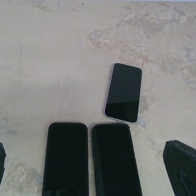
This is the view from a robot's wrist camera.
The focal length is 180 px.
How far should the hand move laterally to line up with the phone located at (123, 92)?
9.0 centimeters right or so.
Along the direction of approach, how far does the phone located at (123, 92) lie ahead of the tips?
Still 27.8 centimeters.
